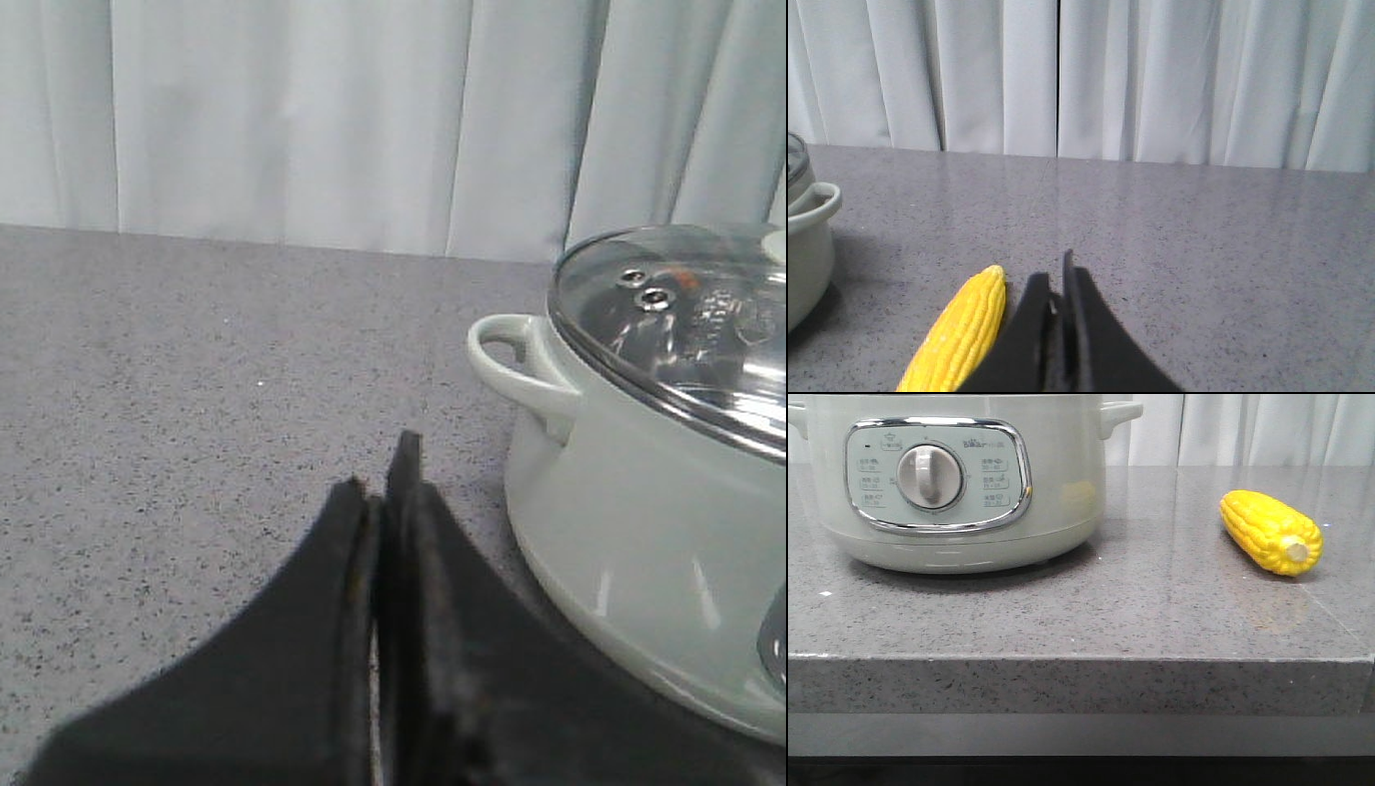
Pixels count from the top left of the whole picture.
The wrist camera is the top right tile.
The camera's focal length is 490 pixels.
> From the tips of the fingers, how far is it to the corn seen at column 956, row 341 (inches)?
approx. 10.4 in
